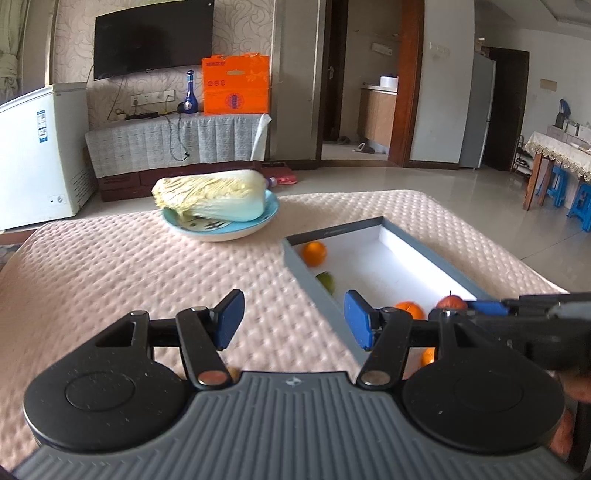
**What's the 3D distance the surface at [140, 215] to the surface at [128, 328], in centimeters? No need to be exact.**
47

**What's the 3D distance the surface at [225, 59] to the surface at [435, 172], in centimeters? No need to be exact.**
230

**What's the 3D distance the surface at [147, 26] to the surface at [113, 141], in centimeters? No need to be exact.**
89

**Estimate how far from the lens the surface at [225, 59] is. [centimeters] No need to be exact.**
134

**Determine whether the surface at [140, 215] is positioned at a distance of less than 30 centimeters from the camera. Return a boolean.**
false

